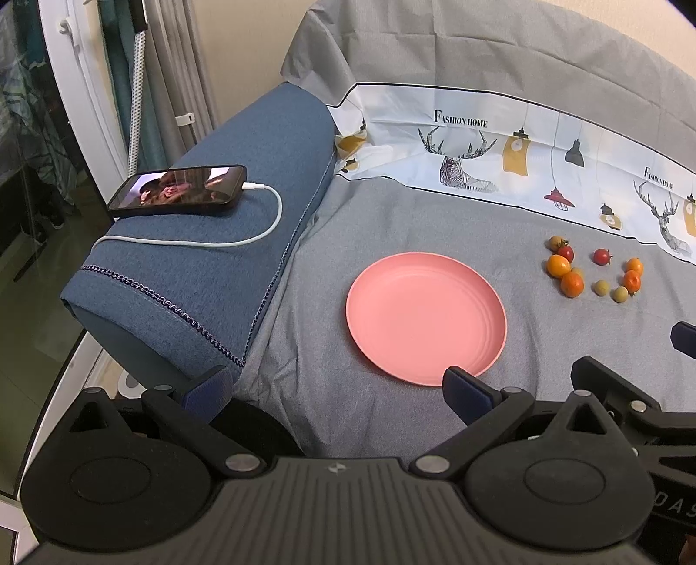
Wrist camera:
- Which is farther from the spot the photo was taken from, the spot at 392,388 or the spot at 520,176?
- the spot at 520,176
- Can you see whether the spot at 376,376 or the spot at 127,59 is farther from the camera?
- the spot at 127,59
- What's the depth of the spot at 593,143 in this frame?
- about 53.4 centimetres
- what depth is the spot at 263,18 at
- about 65.6 centimetres
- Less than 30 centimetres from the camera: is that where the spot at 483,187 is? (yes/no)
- no
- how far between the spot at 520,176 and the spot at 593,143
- about 24.3 centimetres
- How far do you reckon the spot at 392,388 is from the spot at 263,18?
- about 97.5 centimetres
